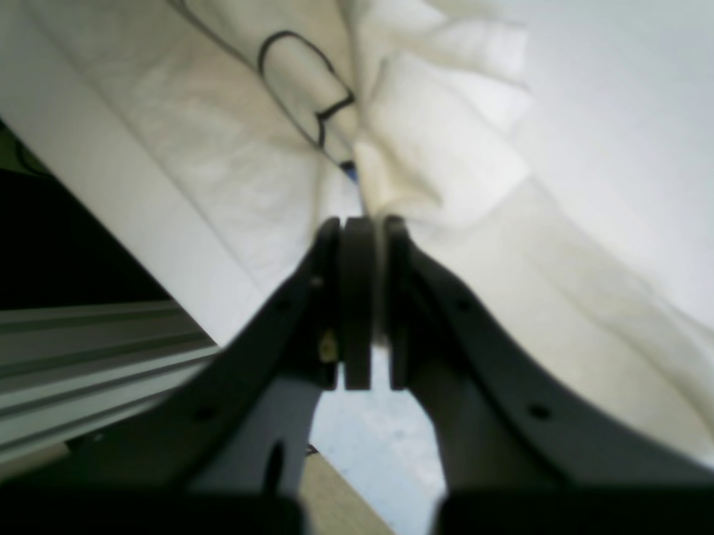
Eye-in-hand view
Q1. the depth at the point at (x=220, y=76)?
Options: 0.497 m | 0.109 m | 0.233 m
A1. 0.233 m

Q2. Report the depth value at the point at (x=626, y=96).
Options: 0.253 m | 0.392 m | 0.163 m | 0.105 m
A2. 0.163 m

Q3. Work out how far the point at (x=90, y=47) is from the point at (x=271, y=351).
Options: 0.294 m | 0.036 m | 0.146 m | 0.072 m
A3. 0.294 m

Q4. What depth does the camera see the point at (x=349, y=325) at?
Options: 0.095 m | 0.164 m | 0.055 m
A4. 0.095 m

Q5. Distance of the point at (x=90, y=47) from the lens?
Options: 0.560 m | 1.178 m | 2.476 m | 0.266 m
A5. 0.266 m

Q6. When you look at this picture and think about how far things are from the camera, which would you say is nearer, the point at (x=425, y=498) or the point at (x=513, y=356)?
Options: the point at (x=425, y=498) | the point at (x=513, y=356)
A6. the point at (x=513, y=356)

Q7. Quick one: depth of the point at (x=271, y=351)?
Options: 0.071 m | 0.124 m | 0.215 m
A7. 0.071 m

